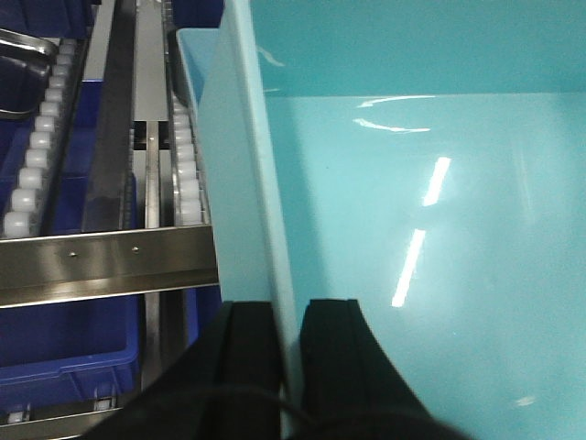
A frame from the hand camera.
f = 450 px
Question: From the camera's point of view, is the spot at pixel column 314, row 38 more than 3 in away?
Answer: yes

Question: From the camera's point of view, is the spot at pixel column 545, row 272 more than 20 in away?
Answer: no

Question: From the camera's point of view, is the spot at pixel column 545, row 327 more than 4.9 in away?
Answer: yes

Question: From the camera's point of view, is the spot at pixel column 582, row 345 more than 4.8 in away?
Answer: yes

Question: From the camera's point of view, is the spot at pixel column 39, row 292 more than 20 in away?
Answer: no

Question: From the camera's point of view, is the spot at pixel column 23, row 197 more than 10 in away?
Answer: yes

